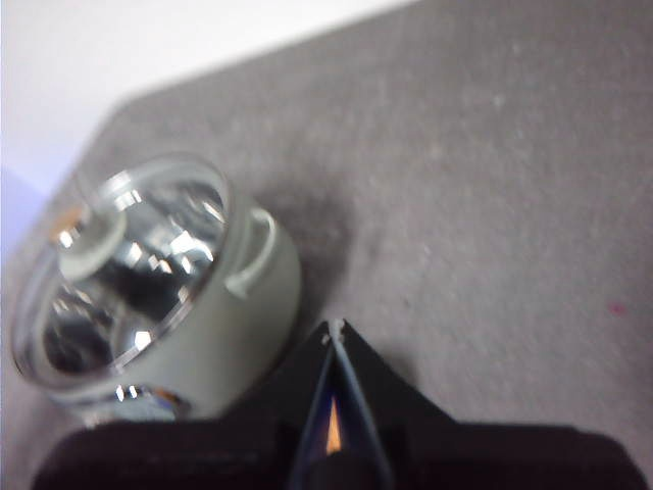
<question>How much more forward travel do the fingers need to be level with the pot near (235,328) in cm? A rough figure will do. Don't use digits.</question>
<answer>twenty centimetres</answer>
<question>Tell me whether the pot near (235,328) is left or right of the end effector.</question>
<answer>left</answer>
